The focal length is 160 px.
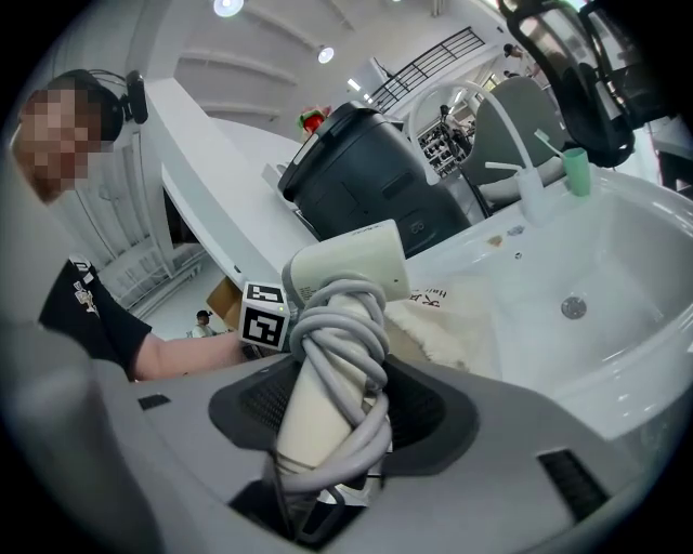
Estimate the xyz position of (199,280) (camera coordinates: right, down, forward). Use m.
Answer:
(-3.361, 0.131, 3.069)

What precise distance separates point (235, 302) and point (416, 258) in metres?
1.588

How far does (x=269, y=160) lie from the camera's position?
189.1 centimetres

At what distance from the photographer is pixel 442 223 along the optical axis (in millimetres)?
517

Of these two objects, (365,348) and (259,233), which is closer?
(365,348)

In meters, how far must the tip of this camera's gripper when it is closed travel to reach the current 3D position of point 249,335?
0.160

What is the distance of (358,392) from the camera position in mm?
84

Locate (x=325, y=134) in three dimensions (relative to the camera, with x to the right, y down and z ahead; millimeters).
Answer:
(-63, -457, 435)

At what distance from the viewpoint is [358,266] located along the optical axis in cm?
12.5

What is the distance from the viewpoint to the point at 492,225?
323 millimetres

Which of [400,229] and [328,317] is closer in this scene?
[328,317]

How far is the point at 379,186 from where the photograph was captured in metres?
0.519

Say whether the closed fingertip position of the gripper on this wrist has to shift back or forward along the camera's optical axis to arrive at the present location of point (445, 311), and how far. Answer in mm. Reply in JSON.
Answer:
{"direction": "forward", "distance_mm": 131}

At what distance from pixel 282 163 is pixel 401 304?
91.45 inches

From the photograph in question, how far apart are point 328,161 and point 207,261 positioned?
4.282 meters

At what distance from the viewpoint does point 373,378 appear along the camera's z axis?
0.087 metres

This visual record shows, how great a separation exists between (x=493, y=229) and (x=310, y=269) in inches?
17.67

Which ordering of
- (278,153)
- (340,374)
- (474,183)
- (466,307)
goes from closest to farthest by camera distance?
(340,374), (466,307), (474,183), (278,153)

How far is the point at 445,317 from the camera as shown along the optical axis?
226mm

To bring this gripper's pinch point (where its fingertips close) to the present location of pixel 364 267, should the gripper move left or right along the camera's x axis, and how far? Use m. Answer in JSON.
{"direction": "right", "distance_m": 0.022}

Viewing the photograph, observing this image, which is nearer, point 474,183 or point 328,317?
point 328,317

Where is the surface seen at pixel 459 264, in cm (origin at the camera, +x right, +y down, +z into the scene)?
(28.0, -2.6, 35.2)

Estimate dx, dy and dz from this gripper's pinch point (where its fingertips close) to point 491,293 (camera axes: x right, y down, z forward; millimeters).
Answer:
(298, -16, 156)

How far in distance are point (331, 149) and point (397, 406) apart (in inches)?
26.83

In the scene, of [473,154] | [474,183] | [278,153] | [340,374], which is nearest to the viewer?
[340,374]

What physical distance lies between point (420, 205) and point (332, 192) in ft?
1.064

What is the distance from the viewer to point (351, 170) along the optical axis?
521 millimetres
